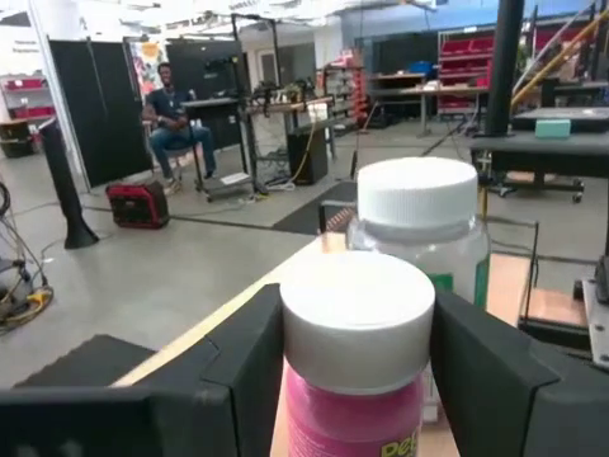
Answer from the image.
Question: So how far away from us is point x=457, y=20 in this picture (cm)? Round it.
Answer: Around 556 centimeters.

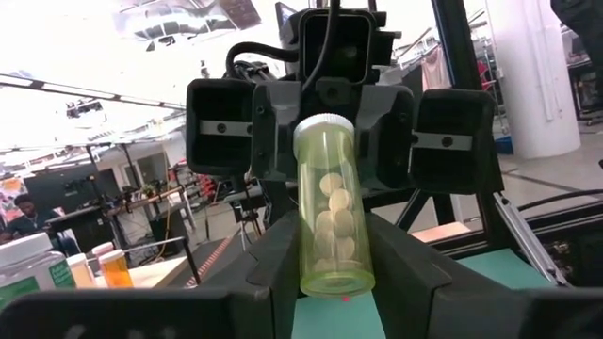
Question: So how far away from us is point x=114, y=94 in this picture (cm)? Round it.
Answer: Around 396 centimeters.

